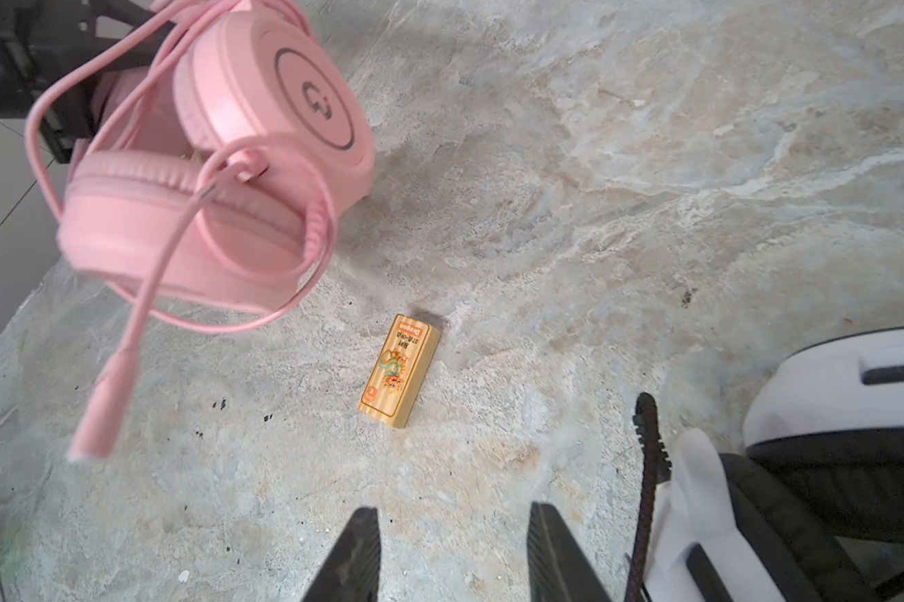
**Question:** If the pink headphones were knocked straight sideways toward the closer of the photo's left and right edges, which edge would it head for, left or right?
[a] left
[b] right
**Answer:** a

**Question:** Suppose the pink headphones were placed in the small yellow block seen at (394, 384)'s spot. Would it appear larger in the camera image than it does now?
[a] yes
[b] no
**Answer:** b

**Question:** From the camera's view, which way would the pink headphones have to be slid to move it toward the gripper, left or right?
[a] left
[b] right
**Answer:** b

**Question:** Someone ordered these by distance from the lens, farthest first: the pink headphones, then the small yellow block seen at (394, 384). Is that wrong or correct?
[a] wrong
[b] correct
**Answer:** a

